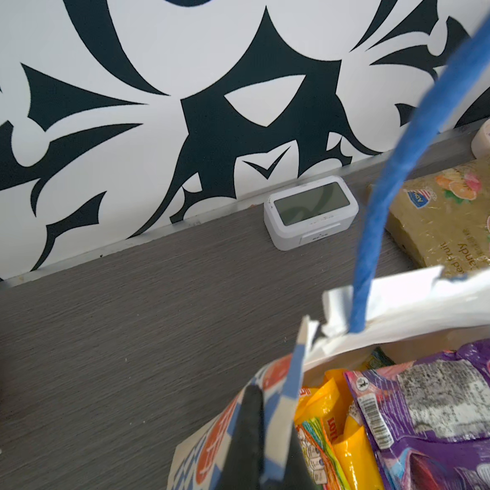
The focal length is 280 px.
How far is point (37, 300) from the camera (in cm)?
39.8
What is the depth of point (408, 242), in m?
0.400
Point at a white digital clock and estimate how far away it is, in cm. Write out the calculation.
Position in the image: (311, 211)
Edges: (266, 226), (353, 196)
Size in the image = √((353 − 266)² + (226 − 196)²) = 92 px
True size ≈ 14.3 cm
Depth = focal length × true size ÷ size in the image = 280 × 14.3 ÷ 92 = 43.5 cm
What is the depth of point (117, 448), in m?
0.309
